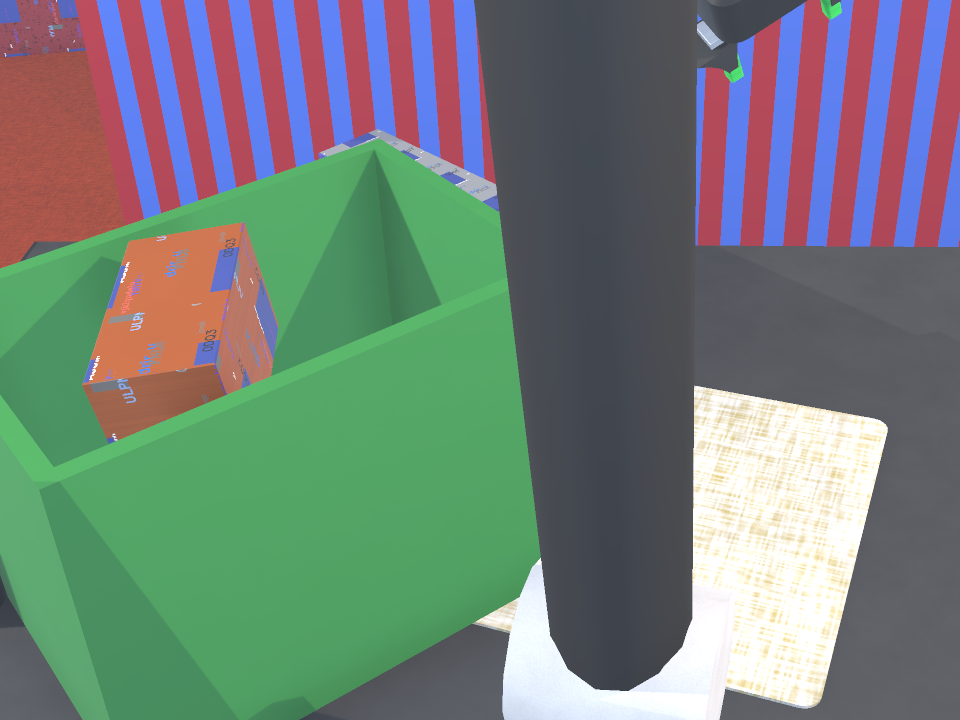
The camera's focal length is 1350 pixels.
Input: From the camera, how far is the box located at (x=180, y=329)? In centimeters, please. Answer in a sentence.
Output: The camera is separated from the box located at (x=180, y=329) by 67.7 centimetres.
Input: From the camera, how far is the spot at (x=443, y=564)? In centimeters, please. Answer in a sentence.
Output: The camera is separated from the spot at (x=443, y=564) by 76.9 centimetres.
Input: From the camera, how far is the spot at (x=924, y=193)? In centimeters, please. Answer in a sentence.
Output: The camera is separated from the spot at (x=924, y=193) by 137.0 centimetres.
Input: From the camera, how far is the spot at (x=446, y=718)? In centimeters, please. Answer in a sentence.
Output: The camera is separated from the spot at (x=446, y=718) by 75.4 centimetres.
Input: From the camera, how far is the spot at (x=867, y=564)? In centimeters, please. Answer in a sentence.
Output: The camera is separated from the spot at (x=867, y=564) by 83.7 centimetres.
